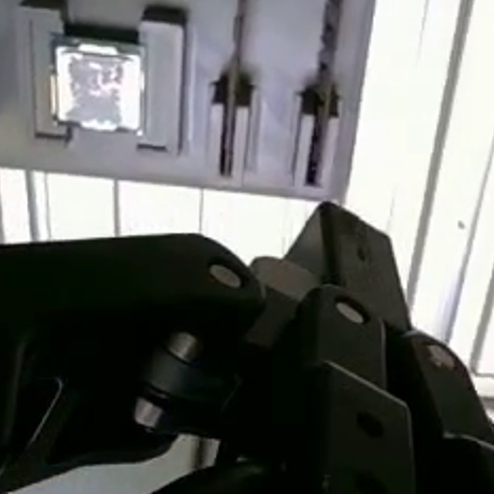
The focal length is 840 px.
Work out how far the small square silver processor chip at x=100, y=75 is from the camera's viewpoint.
0.331 metres
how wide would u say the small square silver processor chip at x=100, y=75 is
0.035 metres
